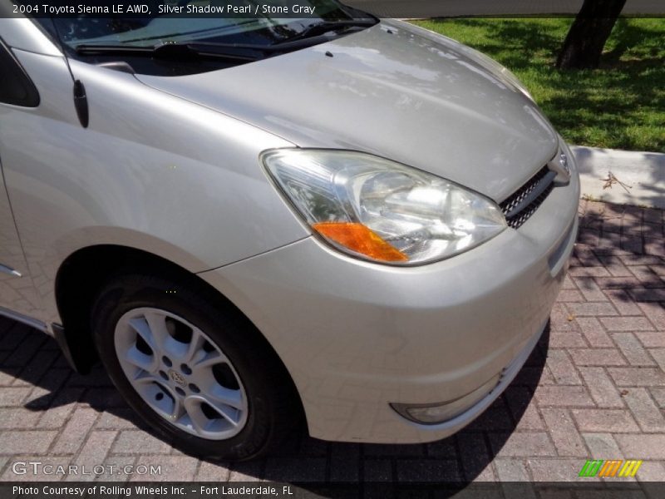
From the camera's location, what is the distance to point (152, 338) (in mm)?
2090

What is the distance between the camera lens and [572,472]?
2197 mm

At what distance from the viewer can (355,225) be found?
1.67m

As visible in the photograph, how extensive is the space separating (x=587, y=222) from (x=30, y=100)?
11.2 ft

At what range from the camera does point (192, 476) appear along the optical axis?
7.35ft

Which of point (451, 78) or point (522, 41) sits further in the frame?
point (522, 41)

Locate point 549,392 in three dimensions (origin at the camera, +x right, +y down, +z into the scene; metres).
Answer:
(0.94, 0.61, 2.57)

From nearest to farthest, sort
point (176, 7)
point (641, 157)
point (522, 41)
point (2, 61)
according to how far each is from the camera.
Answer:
1. point (2, 61)
2. point (176, 7)
3. point (641, 157)
4. point (522, 41)

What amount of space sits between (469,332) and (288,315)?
20.3 inches

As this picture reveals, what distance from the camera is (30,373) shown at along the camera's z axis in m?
2.77

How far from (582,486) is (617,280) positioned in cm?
155

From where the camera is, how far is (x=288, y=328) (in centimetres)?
171

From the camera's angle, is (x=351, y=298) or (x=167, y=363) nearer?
(x=351, y=298)

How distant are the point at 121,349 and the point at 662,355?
2.37 meters

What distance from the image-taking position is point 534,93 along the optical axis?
5.92 m

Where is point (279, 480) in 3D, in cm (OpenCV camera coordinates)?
(-20, 86, 222)

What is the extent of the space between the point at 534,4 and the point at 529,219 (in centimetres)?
1369

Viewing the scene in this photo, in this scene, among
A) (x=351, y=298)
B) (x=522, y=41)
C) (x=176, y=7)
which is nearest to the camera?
(x=351, y=298)

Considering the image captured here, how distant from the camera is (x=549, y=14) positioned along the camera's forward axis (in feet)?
36.4

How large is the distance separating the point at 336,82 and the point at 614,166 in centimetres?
296

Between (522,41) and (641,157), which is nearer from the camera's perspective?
(641,157)

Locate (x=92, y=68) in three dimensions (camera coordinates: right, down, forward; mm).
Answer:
(-756, -570, 1880)

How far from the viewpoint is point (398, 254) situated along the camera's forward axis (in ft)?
5.47
